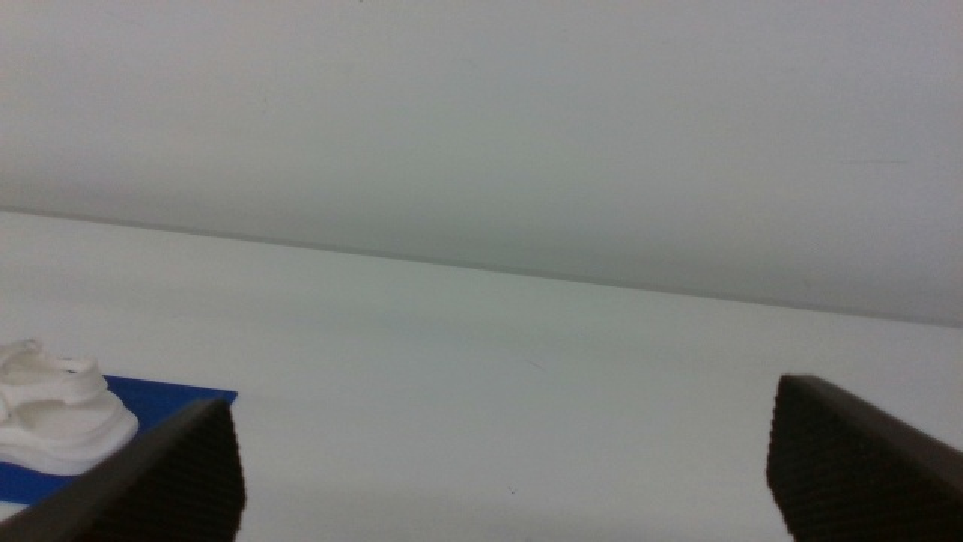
[INFO] TCP lateral offset to the shoe at pixel column 44, row 407: Left: 9.0 in.
[INFO] remaining stroke from fingertips to the shoe at pixel column 44, row 407: 7.9 in.
